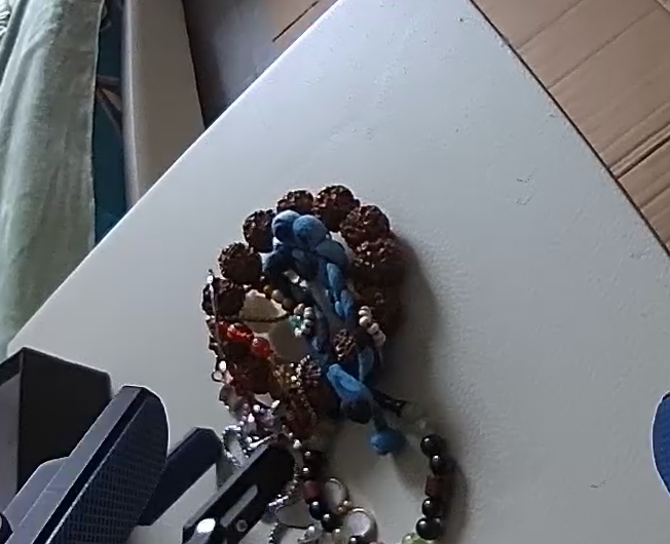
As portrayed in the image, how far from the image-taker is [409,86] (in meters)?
0.267

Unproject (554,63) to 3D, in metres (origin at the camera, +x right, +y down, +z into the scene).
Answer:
(0.281, -0.269, 0.752)

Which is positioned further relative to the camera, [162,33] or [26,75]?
[162,33]

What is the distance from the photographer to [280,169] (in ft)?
1.022

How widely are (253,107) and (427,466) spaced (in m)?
0.224

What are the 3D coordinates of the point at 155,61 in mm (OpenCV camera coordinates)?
(-326, -367, 1052)

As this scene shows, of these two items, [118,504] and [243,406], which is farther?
[243,406]

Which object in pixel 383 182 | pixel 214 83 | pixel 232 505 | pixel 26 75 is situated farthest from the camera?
pixel 214 83

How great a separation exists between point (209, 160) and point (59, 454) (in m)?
0.187

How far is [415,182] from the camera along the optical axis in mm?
249

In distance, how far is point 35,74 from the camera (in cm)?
76.3

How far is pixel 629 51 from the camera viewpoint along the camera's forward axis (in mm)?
680

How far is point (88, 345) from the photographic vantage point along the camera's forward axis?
15.37 inches

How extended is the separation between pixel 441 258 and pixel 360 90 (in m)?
0.104

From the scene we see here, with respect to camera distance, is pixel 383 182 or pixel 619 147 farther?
pixel 619 147

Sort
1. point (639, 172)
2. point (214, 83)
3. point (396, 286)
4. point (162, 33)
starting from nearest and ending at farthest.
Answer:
point (396, 286), point (639, 172), point (162, 33), point (214, 83)

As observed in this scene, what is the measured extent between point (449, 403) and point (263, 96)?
210 mm

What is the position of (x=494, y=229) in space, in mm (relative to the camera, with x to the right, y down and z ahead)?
(56, -15, 218)

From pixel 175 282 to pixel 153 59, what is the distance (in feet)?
2.739

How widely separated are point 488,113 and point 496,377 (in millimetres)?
102

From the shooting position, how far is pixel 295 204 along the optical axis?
0.256 m

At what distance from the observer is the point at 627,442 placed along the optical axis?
16.4 cm

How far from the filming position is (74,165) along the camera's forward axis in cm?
71.5
